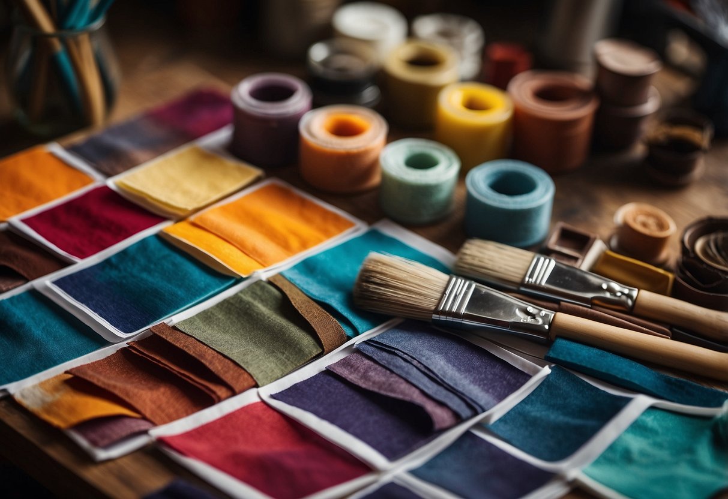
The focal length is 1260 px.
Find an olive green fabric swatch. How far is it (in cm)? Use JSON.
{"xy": [256, 331], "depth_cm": 68.3}
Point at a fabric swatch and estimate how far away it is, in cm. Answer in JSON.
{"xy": [260, 228], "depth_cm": 74.9}
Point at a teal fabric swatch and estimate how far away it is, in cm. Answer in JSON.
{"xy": [344, 273], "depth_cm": 72.4}
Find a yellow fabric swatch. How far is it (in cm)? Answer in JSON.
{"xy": [188, 180], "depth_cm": 78.2}
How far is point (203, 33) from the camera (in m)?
0.941
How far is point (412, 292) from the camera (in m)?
0.686
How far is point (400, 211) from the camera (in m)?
0.764
